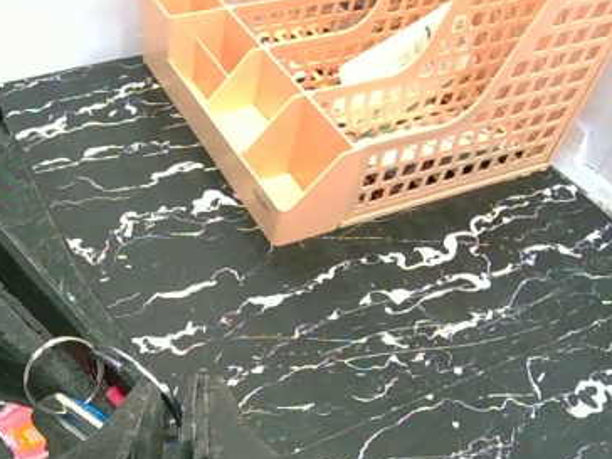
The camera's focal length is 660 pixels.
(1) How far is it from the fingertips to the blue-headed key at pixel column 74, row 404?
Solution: 23 millimeters
